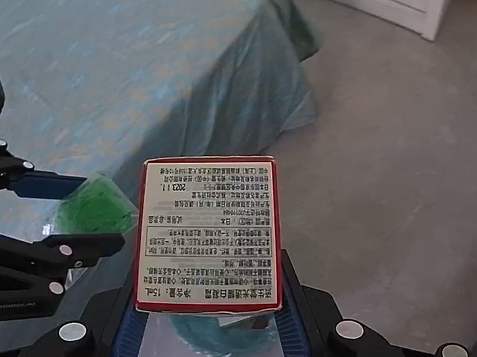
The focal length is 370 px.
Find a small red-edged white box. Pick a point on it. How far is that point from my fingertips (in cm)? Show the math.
Where the fingertips would meet: at (213, 274), depth: about 12.9 cm
Small red-edged white box: at (207, 235), depth: about 9.8 cm
Forward = object depth - fingertip depth = 9.8 - 12.9 = -3.1 cm
Right of the fingertips: about -0.2 cm
Down from the fingertips: about -2.0 cm
Total distance = sqrt(forward^2 + right^2 + down^2) = sqrt((-3.1)^2 + (-0.2)^2 + (-2.0)^2) = 3.7 cm
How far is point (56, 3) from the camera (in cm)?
102.3
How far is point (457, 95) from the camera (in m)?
1.069
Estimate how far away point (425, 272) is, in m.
0.834
